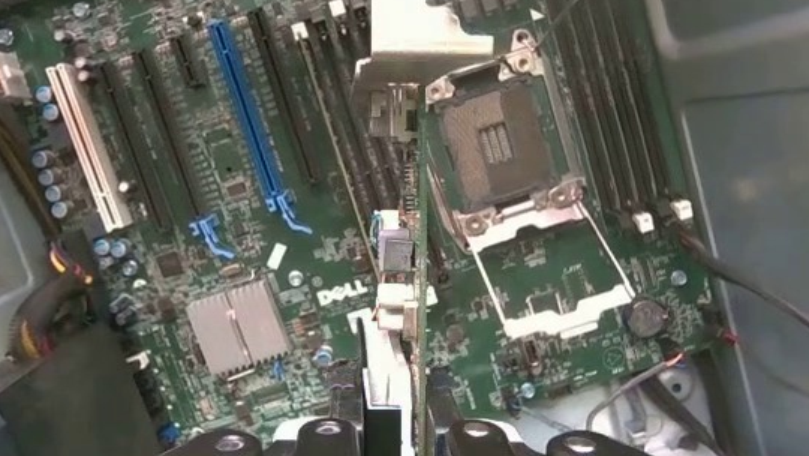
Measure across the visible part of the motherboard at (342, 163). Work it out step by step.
Actual size ~ 31.7 cm
Edges: (69, 229), (659, 88)
Size in the image = sqrt((659 - 69)**2 + (229 - 88)**2) = 607 px
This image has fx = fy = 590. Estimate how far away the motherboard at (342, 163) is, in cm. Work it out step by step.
Depth = focal length * actual size / size in the image = 590 * 31.7 / 607 = 30.8 cm
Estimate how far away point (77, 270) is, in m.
0.27
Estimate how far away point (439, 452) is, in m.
0.11
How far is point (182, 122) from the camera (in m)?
0.30
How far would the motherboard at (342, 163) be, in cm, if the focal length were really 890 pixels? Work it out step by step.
Depth = focal length * actual size / size in the image = 890 * 31.7 / 607 = 46.5 cm
